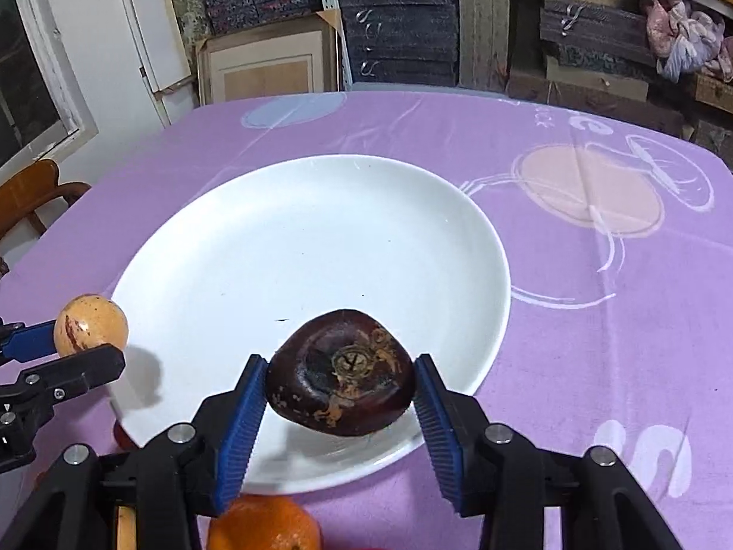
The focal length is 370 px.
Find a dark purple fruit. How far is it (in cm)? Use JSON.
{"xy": [342, 377], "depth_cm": 10.7}
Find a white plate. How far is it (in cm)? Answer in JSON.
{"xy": [290, 243], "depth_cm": 28.0}
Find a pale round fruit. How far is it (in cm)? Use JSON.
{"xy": [91, 321], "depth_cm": 14.7}
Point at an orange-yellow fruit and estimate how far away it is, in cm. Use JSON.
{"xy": [263, 546], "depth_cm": 10.7}
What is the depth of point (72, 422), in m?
0.199
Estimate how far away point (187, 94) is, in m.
1.361
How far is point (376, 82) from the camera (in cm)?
119.4
